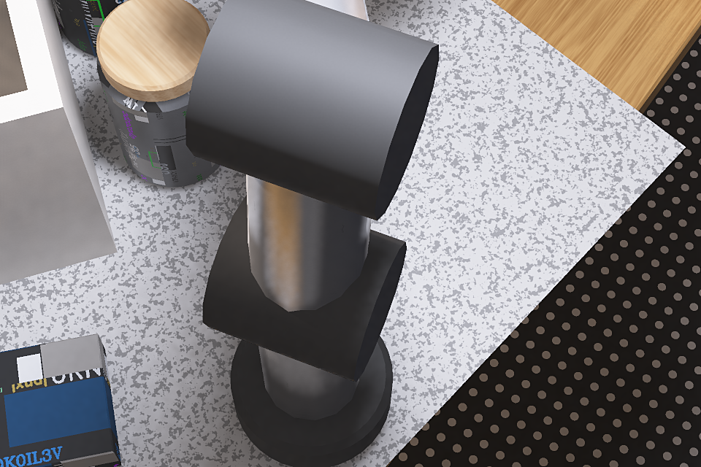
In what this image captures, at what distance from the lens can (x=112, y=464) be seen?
73.3cm

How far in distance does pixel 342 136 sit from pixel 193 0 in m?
0.434

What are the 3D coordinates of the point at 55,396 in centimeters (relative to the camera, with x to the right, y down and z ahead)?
(-15.8, 8.7, 72.7)

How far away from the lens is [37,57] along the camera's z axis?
0.648 meters

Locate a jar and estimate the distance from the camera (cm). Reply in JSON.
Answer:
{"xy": [153, 85], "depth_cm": 70.6}

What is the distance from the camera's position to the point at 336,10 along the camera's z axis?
490mm

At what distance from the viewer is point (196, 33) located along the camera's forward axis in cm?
71.9

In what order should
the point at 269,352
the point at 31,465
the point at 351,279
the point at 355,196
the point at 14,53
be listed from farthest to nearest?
the point at 14,53
the point at 31,465
the point at 269,352
the point at 351,279
the point at 355,196

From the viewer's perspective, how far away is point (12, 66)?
84.0 centimetres

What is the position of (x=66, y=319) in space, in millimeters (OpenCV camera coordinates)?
(-162, 49, 774)

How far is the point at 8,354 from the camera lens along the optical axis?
28.99 inches

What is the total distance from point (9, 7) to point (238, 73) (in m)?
0.241

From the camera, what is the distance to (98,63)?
0.733m

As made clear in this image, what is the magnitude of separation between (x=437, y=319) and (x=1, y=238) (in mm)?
247

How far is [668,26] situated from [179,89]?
1.087 ft

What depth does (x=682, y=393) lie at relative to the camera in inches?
65.53

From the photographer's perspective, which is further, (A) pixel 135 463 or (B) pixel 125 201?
(B) pixel 125 201

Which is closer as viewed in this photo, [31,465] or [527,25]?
[31,465]
